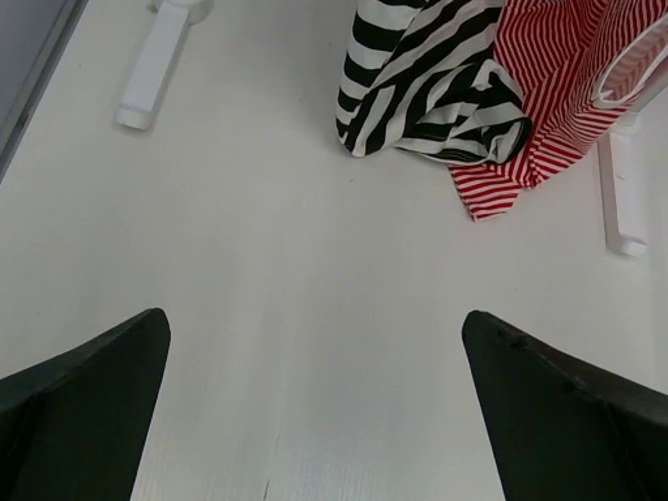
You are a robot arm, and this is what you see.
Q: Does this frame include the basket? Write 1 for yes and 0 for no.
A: 0
Q: depth of the spot at (636, 185)
Give it in mm. A rough figure will do. Digits only.
A: 582
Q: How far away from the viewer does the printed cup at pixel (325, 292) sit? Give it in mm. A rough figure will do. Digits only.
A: no printed cup in view
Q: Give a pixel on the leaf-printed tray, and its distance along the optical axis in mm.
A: not in this picture
